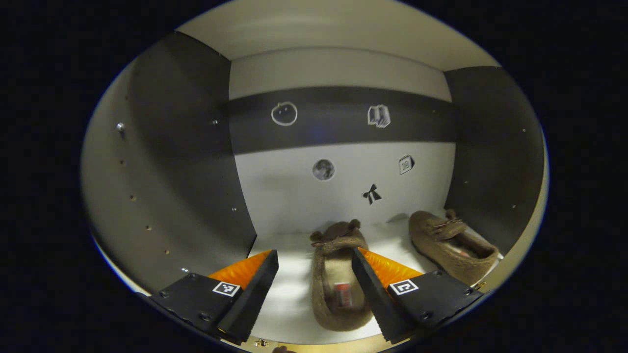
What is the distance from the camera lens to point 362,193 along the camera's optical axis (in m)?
0.29

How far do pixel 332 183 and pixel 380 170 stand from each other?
0.314ft

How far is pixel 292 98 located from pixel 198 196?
8.70 inches

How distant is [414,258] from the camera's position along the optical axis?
0.661 ft

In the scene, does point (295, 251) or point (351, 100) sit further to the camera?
point (295, 251)

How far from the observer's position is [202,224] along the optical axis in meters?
0.15

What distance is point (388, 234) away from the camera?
0.943ft

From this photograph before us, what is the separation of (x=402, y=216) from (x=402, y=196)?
6.3cm

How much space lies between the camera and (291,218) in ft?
1.02

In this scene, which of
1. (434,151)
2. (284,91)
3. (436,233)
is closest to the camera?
(436,233)

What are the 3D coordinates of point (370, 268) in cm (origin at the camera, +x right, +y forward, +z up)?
(4.4, 9.5, -7.8)

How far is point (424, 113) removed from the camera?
237 mm

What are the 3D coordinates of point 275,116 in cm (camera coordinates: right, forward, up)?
(-6.2, 24.2, 12.0)

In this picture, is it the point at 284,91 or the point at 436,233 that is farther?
the point at 284,91

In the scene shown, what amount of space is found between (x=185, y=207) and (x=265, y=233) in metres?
0.23

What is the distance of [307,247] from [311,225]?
57mm

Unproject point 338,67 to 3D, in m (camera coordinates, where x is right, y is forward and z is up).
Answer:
(0.047, 0.212, 0.226)

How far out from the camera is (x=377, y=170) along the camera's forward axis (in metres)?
0.28

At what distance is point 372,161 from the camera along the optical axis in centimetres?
27.2

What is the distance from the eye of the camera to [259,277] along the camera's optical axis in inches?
3.35

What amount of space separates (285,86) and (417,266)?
1.362 feet

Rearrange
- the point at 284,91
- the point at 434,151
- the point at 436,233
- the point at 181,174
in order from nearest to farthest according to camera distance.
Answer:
the point at 181,174 < the point at 436,233 < the point at 284,91 < the point at 434,151

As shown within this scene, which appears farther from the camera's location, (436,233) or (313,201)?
(313,201)
